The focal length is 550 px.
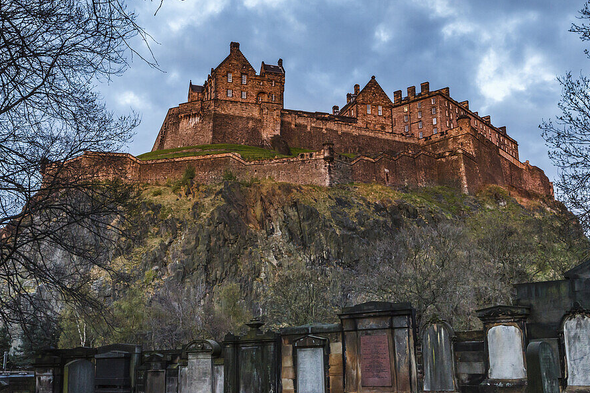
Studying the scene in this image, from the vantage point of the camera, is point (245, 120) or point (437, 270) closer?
point (437, 270)

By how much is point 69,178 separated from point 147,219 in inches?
1790

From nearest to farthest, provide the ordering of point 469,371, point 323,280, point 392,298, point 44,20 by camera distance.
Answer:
1. point 44,20
2. point 469,371
3. point 392,298
4. point 323,280

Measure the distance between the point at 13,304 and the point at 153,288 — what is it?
3929 centimetres

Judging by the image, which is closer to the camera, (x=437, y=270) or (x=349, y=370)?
(x=349, y=370)

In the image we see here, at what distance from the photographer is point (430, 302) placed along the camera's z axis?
81.1ft

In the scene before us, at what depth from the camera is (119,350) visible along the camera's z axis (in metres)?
14.3

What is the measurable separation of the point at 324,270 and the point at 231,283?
817 cm

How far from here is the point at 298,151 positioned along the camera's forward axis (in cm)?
7060

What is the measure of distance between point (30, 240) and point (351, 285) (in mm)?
29140

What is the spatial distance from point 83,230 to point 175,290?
29.9 m

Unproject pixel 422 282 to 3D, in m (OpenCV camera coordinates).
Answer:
(6.28, 4.24, 27.10)

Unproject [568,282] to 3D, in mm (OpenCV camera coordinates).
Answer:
(5201, 1632, 10451)

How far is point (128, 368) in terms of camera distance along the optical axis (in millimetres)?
13960

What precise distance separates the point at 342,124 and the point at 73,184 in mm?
66984

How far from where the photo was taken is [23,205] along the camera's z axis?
27.4 ft

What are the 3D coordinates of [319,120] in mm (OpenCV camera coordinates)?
(3240, -10121, 73318)

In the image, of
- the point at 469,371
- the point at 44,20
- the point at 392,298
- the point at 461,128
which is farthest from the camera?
the point at 461,128

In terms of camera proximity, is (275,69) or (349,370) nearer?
(349,370)

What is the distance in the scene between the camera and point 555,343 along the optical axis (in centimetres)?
990

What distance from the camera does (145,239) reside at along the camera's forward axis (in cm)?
5113

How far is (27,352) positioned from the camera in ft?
98.4

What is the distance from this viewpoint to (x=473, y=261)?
1243 inches
